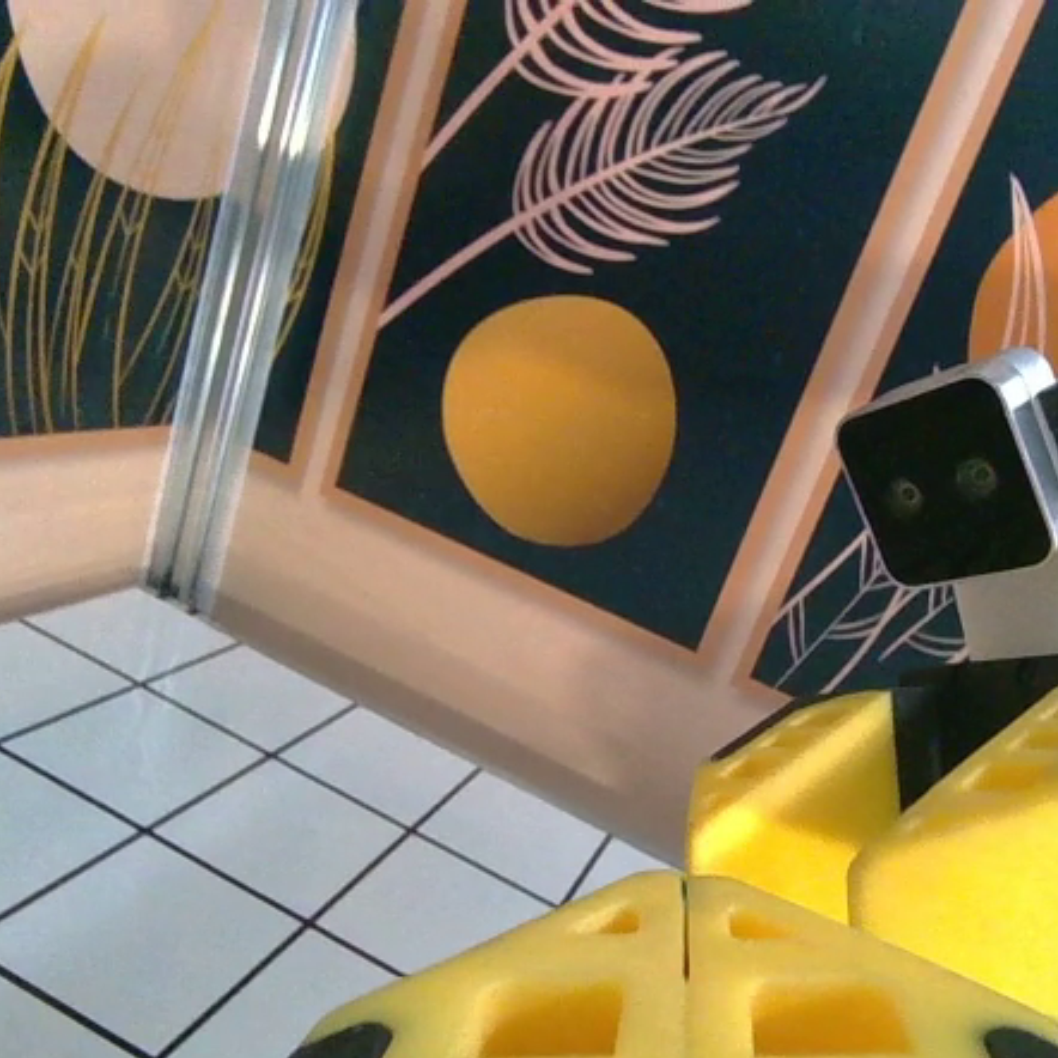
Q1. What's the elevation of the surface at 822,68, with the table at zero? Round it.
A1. around 49 centimetres

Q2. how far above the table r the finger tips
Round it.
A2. around 29 centimetres

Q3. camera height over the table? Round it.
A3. around 35 centimetres

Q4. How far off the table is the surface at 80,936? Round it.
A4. around 0 centimetres

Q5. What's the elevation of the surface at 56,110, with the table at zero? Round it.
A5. around 31 centimetres

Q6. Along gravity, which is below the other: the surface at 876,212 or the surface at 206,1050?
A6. the surface at 206,1050

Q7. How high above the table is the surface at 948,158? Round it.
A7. around 47 centimetres

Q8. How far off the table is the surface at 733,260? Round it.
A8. around 37 centimetres

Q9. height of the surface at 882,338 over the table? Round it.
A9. around 36 centimetres

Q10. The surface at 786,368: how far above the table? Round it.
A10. around 32 centimetres

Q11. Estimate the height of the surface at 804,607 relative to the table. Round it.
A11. around 17 centimetres

